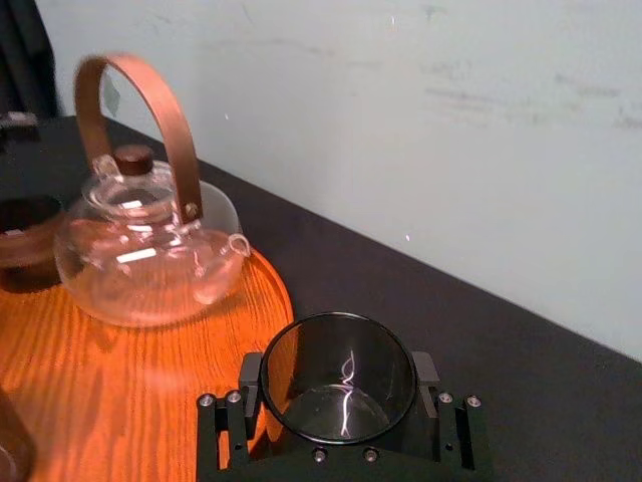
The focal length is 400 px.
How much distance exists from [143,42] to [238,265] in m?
0.509

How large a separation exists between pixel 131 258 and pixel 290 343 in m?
0.154

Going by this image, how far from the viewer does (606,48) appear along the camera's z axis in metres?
0.252

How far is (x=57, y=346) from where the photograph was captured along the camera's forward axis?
28.9cm

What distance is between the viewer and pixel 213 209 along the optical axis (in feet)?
1.014

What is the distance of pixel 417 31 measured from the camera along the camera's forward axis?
0.325 metres

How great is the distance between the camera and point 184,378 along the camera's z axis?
0.893 ft

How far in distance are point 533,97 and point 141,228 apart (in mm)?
299

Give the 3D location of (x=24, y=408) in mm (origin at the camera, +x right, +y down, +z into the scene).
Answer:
(-189, 102, 247)

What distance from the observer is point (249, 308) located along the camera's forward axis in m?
0.334

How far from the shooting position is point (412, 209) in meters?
0.397

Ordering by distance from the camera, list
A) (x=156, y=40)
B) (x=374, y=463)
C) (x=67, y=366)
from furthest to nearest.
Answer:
(x=156, y=40)
(x=67, y=366)
(x=374, y=463)

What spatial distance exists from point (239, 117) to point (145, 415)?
390 mm

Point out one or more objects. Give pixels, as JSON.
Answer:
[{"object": "glass", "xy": [340, 387]}]

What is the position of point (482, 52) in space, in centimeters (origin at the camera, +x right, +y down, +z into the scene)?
(12.2, -14.9, 30.0)

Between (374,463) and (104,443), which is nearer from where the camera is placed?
(374,463)

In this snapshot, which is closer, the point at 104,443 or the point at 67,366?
the point at 104,443

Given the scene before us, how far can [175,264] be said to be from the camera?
0.919 ft
